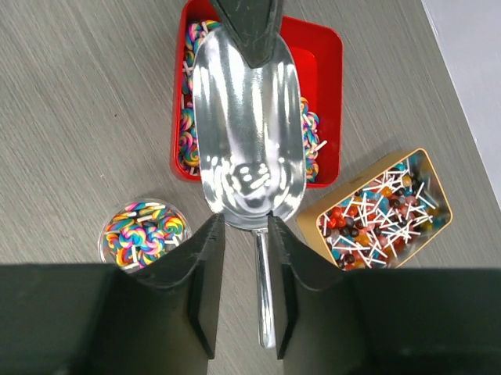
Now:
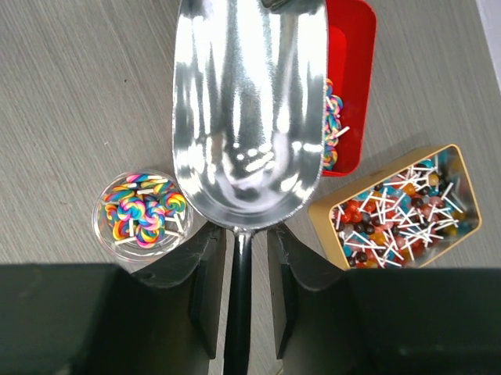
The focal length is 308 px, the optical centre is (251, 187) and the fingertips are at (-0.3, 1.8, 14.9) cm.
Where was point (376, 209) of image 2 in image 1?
[359, 213]
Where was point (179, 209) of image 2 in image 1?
[177, 232]
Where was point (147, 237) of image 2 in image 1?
[149, 261]
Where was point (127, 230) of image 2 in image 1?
[129, 257]
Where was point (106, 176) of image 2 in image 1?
[104, 206]
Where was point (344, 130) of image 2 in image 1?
[323, 144]
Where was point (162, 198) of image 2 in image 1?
[160, 223]
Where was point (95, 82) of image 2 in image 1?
[86, 119]
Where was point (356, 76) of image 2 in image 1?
[328, 93]
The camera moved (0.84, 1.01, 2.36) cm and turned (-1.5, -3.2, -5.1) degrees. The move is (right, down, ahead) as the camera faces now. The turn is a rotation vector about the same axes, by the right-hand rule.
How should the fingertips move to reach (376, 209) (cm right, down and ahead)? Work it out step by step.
In image 1: (359, 213)
Lens distortion: small
Corrected for the turn = (359, 213) rotated by (1.5, 3.2, 5.1) degrees = (376, 216)
Parallax in y = 216 − 209 = 7 px, too small to triangulate
Depth by eye ≈ 37.0 cm
Right of the camera ≈ 15.2 cm
Down from the camera ≈ 2.7 cm
Offset = (right, down, depth) − fingertips = (15.2, 2.7, 37.0) − (-0.3, 1.8, 14.9) = (15.5, 0.9, 22.1) cm
Between the fingers? no
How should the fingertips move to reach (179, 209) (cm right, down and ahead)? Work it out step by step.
In image 1: (177, 232)
Lens distortion: small
Corrected for the turn = (177, 232) rotated by (1.5, 3.2, 5.1) degrees = (192, 217)
Parallax in x = 192 − 179 = 13 px
Pixels from centre = 192 − 251 = -59 px
Depth = (focal length × move right − pixels from centre × move ahead) / parallax = (308 × 0.84 − (-59) × 2.36) / 13 = (258.72 − (-139.24)) / 13 = 397.96 / 13 = 30.6 cm
Right of the camera = (x − centre x) × depth / focal length = (179 − 251) × 30.6 / 308 = -7.2 cm
Down from the camera = (y − centre y) × depth / focal length = (209 − 187) × 30.6 / 308 = 2.2 cm
Offset = (right, down, depth) − fingertips = (-7.2, 2.2, 30.6) − (-0.3, 1.8, 14.9) = (-6.9, 0.4, 15.7) cm
Between the fingers? no
